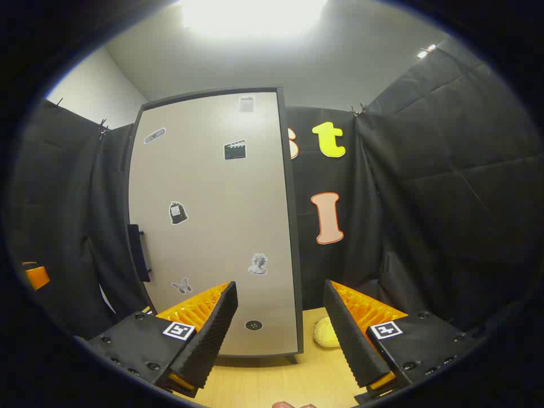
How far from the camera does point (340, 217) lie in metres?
1.114

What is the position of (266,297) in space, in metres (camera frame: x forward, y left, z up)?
(0.357, 0.014, -0.236)

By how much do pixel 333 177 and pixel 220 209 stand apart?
96.7cm

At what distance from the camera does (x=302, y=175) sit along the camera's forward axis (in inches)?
46.18

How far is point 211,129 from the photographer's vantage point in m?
0.361

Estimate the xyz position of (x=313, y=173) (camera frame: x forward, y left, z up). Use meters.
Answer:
(1.165, -0.276, 0.234)

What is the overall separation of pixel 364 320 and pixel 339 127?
1281 mm

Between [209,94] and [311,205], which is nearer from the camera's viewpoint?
[209,94]

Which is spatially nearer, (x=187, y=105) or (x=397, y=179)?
(x=187, y=105)

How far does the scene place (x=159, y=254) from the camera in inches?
13.31

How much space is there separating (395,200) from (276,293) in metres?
0.622

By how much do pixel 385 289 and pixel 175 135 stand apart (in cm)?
112.0

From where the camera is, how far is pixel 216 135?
1.183ft

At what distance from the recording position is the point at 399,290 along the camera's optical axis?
1.978ft

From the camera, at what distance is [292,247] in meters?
0.360

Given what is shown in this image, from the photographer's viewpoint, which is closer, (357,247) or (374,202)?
(374,202)

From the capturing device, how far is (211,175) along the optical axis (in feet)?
1.166

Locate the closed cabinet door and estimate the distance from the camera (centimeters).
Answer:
[217,227], 35.2 centimeters
